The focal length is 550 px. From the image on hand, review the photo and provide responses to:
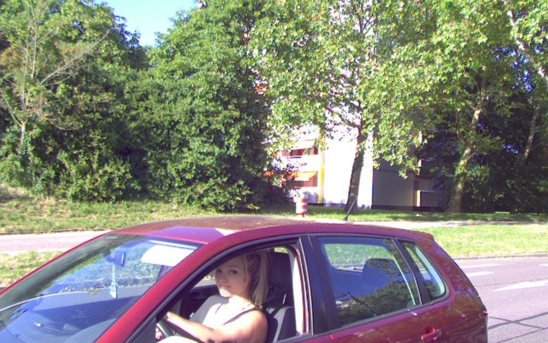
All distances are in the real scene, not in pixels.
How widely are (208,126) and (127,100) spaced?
346 cm

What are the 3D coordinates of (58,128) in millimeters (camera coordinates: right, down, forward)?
(-8152, -1563, 20513)

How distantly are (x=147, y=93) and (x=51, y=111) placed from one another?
458cm

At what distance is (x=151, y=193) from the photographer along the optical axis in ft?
70.0

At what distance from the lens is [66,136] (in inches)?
793

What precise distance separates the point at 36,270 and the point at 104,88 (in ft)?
71.0

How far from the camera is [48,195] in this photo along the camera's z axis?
18.8 m

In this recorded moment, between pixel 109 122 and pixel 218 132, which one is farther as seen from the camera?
pixel 218 132

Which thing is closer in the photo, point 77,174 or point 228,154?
point 77,174

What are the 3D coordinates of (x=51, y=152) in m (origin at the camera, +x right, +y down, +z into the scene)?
(-8.13, -0.68, 19.77)

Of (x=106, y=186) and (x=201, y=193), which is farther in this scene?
(x=201, y=193)

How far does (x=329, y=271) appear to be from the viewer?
411cm

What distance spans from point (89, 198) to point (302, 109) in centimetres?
879

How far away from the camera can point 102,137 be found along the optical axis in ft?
69.1

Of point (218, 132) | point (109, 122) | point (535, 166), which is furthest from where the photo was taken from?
point (535, 166)

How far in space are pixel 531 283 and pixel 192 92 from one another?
15.9m

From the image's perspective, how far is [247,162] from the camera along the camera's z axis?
23781 mm

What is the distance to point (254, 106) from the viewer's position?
953 inches

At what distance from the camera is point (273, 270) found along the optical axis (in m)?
3.99

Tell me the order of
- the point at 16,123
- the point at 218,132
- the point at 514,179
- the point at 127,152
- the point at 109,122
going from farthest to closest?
the point at 514,179 > the point at 127,152 > the point at 218,132 > the point at 109,122 > the point at 16,123

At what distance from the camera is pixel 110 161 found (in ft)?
68.3

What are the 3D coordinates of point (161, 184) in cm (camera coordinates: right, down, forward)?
(-455, 50, 2185)

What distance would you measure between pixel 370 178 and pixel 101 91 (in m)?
29.3
